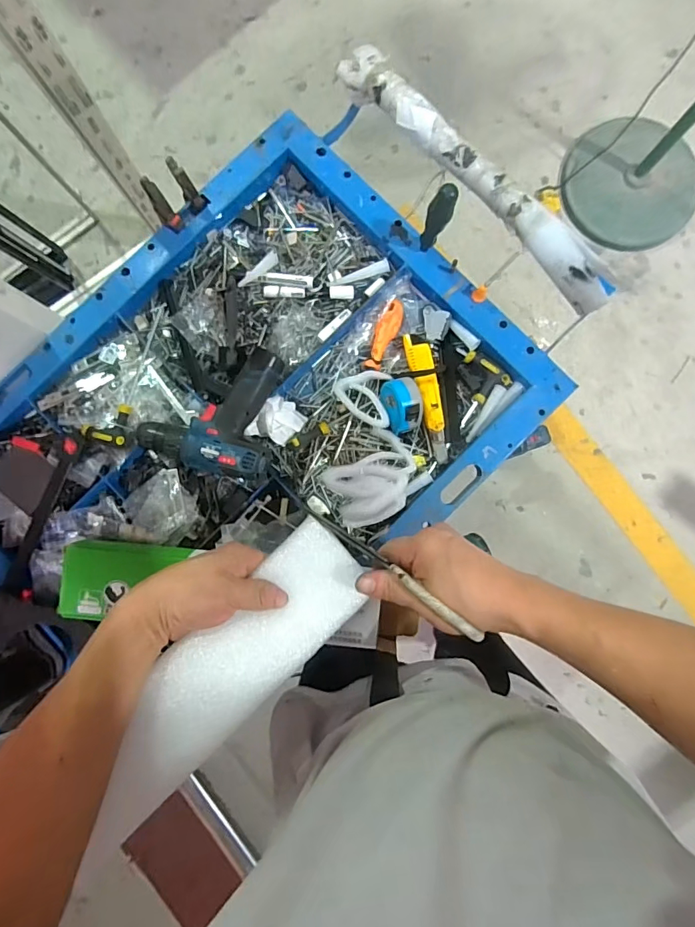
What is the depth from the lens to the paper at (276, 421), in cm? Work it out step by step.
Opposite edges: (280, 395), (250, 436)
True span across the line of sight ≈ 7.2 cm
Span in the image = sqrt((280 - 250)^2 + (436 - 395)^2) = 51 px
Focal length ≈ 460 px
Distance from the camera = focal length * true span / span in the image = 460 * 7.2 / 51 = 64.9 cm
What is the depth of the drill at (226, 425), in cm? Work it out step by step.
Opposite edges: (136, 443), (282, 363)
True span across the line of sight ≈ 22.8 cm
Span in the image = sqrt((282 - 136)^2 + (443 - 363)^2) = 166 px
Distance from the camera = focal length * true span / span in the image = 460 * 22.8 / 166 = 63.2 cm
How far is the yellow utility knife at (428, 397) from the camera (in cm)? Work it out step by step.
Opposite edges: (409, 335), (441, 463)
True span across the line of sight ≈ 19.2 cm
Span in the image = sqrt((441 - 409)^2 + (463 - 335)^2) = 132 px
Distance from the camera = focal length * true span / span in the image = 460 * 19.2 / 132 = 66.9 cm
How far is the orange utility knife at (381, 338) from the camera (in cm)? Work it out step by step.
Opposite edges: (400, 300), (369, 368)
True span across the line of sight ≈ 10.8 cm
Span in the image = sqrt((400 - 369)^2 + (368 - 300)^2) = 75 px
Distance from the camera = focal length * true span / span in the image = 460 * 10.8 / 75 = 66.2 cm
